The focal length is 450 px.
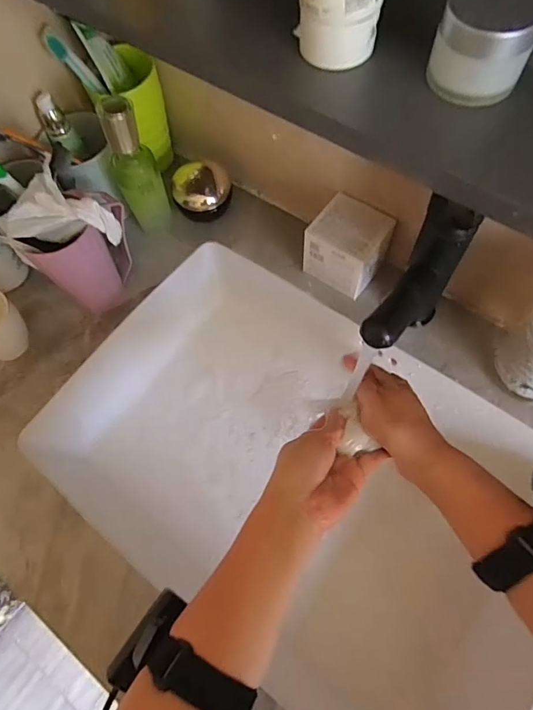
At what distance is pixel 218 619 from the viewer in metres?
0.289

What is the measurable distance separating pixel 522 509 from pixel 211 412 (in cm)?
36.9

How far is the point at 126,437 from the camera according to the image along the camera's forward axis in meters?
0.546

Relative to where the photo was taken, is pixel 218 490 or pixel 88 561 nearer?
pixel 88 561

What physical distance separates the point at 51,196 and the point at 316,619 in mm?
488

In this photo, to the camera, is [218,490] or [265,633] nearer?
[265,633]

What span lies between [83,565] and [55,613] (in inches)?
1.83

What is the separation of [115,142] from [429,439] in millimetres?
410

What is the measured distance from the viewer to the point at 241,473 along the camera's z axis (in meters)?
0.550

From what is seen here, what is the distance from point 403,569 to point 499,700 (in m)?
0.124

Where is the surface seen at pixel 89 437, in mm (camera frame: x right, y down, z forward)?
(-210, 99, 523)

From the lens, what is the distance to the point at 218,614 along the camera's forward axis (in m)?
0.291

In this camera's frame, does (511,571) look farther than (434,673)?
No

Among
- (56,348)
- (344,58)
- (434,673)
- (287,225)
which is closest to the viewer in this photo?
(344,58)

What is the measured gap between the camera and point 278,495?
33.9 cm

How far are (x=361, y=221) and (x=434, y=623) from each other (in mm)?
400

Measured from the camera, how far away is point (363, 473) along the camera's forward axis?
0.382 m

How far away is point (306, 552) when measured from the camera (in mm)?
328

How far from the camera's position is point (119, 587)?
1.314 ft

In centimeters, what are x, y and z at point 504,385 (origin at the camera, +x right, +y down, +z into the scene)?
(23.9, 3.2, 45.7)

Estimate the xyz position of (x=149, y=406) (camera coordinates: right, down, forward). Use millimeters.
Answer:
(-150, 67, 568)

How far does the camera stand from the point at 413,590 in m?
0.441

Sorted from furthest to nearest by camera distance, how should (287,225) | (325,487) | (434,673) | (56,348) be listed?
(287,225) > (56,348) > (434,673) > (325,487)
